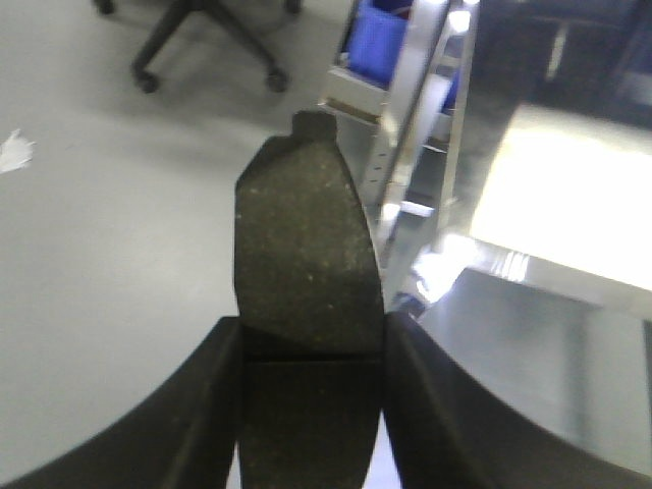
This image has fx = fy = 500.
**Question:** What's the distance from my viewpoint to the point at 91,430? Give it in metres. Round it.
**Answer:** 0.98 metres

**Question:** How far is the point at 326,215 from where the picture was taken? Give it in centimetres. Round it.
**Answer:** 11 centimetres

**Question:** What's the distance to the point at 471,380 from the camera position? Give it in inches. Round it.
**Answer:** 4 inches

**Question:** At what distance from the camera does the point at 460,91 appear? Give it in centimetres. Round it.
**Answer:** 43 centimetres

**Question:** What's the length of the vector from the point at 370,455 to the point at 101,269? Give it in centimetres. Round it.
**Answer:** 115 centimetres

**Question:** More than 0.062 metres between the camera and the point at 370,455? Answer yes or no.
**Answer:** yes

